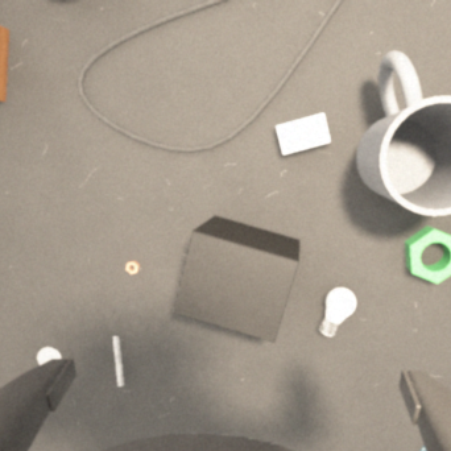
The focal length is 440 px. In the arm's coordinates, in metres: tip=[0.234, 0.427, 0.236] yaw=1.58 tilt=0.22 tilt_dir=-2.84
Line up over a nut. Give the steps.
Nut: at (442, 265)
Spot straight below the gripper: (271, 258)
Error right in the image ≈ 0.136 m
Error up in the image ≈ -0.016 m
Image right, in the arm's axes = (cos(yaw), sin(yaw)) = (cos(1.58), sin(1.58)) = (-0.009, 1.000)
Image up, in the arm's axes = (-sin(yaw), cos(yaw)) = (-1.000, -0.009)
Move = error right · image right + error up · image up = 0.136 · (-0.009, 1.000) + (-0.016) · (-1.000, -0.009) = (0.015, 0.136) m
Target = tip + move = (0.234, 0.427) + (0.015, 0.136) = (0.249, 0.563) m
Distance to move = √(0.015² + 0.136²) = 0.137 m
Lined up before moving (within 0.02 m)? 0.137 ≥ 0.02, so no
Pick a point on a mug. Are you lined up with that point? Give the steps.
Mug: at (427, 147)
Spot straight below the gripper: (271, 258)
Error right in the image ≈ 0.117 m
Error up in the image ≈ 0.078 m
Image right, in the arm's axes = (cos(yaw), sin(yaw)) = (cos(1.58), sin(1.58)) = (-0.009, 1.000)
Image up, in the arm's axes = (-sin(yaw), cos(yaw)) = (-1.000, -0.009)
Move = error right · image right + error up · image up = 0.117 · (-0.009, 1.000) + 0.078 · (-1.000, -0.009) = (-0.079, 0.116) m
Target = tip + move = (0.234, 0.427) + (-0.079, 0.116) = (0.155, 0.543) m
Distance to move = √((-0.079)² + 0.116²) = 0.140 m
Lined up (within 0.02 m)? 0.140 ≥ 0.02, so no
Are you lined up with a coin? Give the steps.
Coin: at (48, 354)
Spot straight below the gripper: (271, 258)
Error right in the image ≈ -0.216 m
Error up in the image ≈ -0.123 m
Image right, in the arm's axes = (cos(yaw), sin(yaw)) = (cos(1.58), sin(1.58)) = (-0.009, 1.000)
Image up, in the arm's axes = (-sin(yaw), cos(yaw)) = (-1.000, -0.009)
Move = error right · image right + error up · image up = -0.216 · (-0.009, 1.000) + (-0.123) · (-1.000, -0.009) = (0.125, -0.215) m
Target = tip + move = (0.234, 0.427) + (0.125, -0.215) = (0.359, 0.212) m
Distance to move = √(0.125² + (-0.215)²) = 0.249 m
Lined up (within 0.02 m)? 0.249 ≥ 0.02, so no
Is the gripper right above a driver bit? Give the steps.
Driver bit: at (118, 360)
Spot straight below the gripper: (271, 258)
Error right in the image ≈ -0.145 m
Error up in the image ≈ -0.124 m
Image right, in the arm's axes = (cos(yaw), sin(yaw)) = (cos(1.58), sin(1.58)) = (-0.009, 1.000)
Image up, in the arm's axes = (-sin(yaw), cos(yaw)) = (-1.000, -0.009)
Move = error right · image right + error up · image up = -0.145 · (-0.009, 1.000) + (-0.124) · (-1.000, -0.009) = (0.125, -0.144) m
Target = tip + move = (0.234, 0.427) + (0.125, -0.144) = (0.359, 0.283) m
Distance to move = √(0.125² + (-0.144)²) = 0.191 m
Lined up (within 0.02 m)? 0.191 ≥ 0.02, so no
